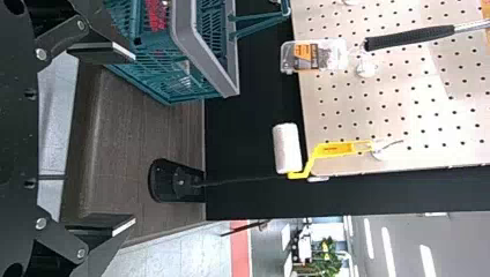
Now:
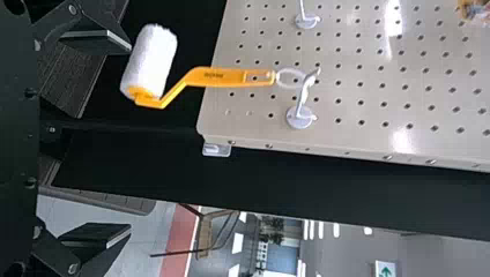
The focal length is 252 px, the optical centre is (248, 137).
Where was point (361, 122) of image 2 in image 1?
[426, 146]
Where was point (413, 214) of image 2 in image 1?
[472, 198]
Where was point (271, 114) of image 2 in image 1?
[359, 152]
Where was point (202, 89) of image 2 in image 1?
hidden
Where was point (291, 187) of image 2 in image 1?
[379, 193]
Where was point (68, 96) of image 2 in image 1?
[196, 157]
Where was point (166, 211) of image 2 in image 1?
hidden
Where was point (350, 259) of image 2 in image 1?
hidden
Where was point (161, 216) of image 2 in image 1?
hidden
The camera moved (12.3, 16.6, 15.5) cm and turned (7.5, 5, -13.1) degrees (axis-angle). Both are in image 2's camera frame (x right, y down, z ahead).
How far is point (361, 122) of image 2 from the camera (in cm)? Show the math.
Same point in image 1: (426, 146)
Lens distortion: small
Corrected for the turn = (426, 146) rotated by (-7.5, -5, 13.1) degrees = (389, 214)
Disparity in y = 214 - 122 = 92 px
Pixels from centre = 214 - 137 = 77 px
Depth = (focal length * move down - pixels from centre * move ahead) / disparity = (252 * 16.6 - 77 * 15.5) / 92 = (4183.2 - 1193.5) / 92 = 2989.7 / 92 = 32.5 cm
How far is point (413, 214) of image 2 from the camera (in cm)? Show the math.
Same point in image 1: (472, 198)
Lens distortion: small
Corrected for the turn = (472, 198) rotated by (-7.5, -5, 13.1) degrees = (423, 275)
Disparity in y = 275 - 214 = 61 px
Pixels from centre = 275 - 137 = 138 px
Depth = (focal length * move down - pixels from centre * move ahead) / disparity = (252 * 16.6 - 138 * 15.5) / 61 = (4183.2 - 2139) / 61 = 2044.2 / 61 = 33.5 cm
